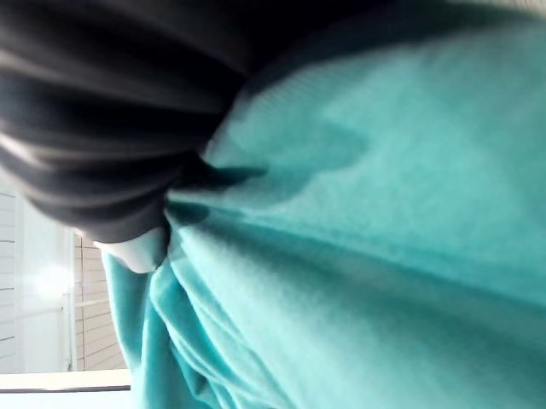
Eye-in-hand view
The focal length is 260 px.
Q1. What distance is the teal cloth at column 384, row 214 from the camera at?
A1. In camera coordinates, the teal cloth at column 384, row 214 has a depth of 5.4 cm.

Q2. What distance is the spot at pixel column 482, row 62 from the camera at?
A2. In camera coordinates, the spot at pixel column 482, row 62 has a depth of 4.2 cm.

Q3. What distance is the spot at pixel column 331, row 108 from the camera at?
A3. In camera coordinates, the spot at pixel column 331, row 108 has a depth of 5.1 cm.

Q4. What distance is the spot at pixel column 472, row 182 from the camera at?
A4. In camera coordinates, the spot at pixel column 472, row 182 has a depth of 4.6 cm.

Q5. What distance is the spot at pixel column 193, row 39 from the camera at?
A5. In camera coordinates, the spot at pixel column 193, row 39 has a depth of 4.2 cm.

